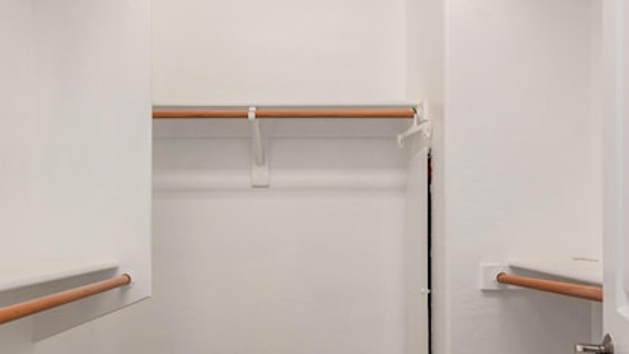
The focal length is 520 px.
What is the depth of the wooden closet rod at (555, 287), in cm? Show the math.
Edge pixels: (495, 277), (602, 294)
True size ≈ 27.1 cm
Apparent size = √((602 - 495)² + (294 - 277)²) = 108 px
Distance from the camera = focal length · true size / apparent size = 520 · 27.1 / 108 = 130.5 cm
